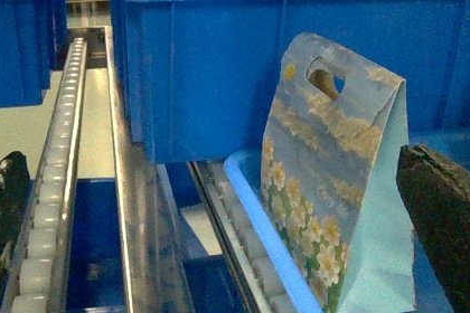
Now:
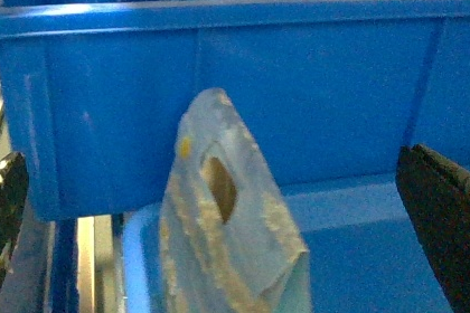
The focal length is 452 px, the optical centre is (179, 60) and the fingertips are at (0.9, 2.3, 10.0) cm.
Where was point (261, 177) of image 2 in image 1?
[361, 62]
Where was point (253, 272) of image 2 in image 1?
[367, 107]
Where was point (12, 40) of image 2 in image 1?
[149, 6]
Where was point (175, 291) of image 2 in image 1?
[284, 183]
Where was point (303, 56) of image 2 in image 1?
[360, 24]
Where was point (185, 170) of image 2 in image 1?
[292, 86]
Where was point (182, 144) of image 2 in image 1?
[287, 70]
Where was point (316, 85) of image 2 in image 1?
[369, 49]
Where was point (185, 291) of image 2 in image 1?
[295, 175]
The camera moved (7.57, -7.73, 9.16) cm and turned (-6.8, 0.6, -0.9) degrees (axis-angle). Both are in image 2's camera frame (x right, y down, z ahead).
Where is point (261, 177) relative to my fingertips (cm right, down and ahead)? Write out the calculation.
Same point in image 1: (361, 62)
Lens distortion: small
Corrected for the turn = (361, 62) rotated by (6.8, -0.6, 0.9) degrees = (357, 11)
Disparity in y = 11 - 177 = -166 px
Pixels from centre = 11 - 60 = -49 px
Depth = (focal length · move down - pixels from centre · move ahead) / disparity = (452 · (-7.73) - (-49) · 9.16) / (-166) = (-3493.96 - (-448.84)) / (-166) = -3045.12 / (-166) = 18.3 cm
Right of the camera = (x - centre x) · depth / focal length = (261 - 179) · 18.3 / 452 = 3.3 cm
Down from the camera = (y - centre y) · depth / focal length = (177 - 60) · 18.3 / 452 = 4.7 cm
From the fingertips = (right, down, depth) - fingertips = (3.3, 4.7, 18.3) - (0.9, 2.3, 10.0) = (2.4, 2.4, 8.3) cm
Between the fingers? no
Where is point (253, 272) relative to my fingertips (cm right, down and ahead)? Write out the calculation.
Same point in image 1: (367, 107)
Lens distortion: small
Corrected for the turn = (367, 107) rotated by (6.8, -0.6, 0.9) degrees = (360, 56)
Disparity in y = 56 - 272 = -216 px
Pixels from centre = 56 - 60 = -4 px
Depth = (focal length · move down - pixels from centre · move ahead) / disparity = (452 · (-7.73) - (-4) · 9.16) / (-216) = (-3493.96 - (-36.64)) / (-216) = -3457.32 / (-216) = 16.0 cm
Right of the camera = (x - centre x) · depth / focal length = (253 - 179) · 16.0 / 452 = 2.6 cm
Down from the camera = (y - centre y) · depth / focal length = (272 - 60) · 16.0 / 452 = 7.5 cm
From the fingertips = (right, down, depth) - fingertips = (2.6, 7.5, 16.0) - (0.9, 2.3, 10.0) = (1.7, 5.2, 6.0) cm
Between the fingers? no
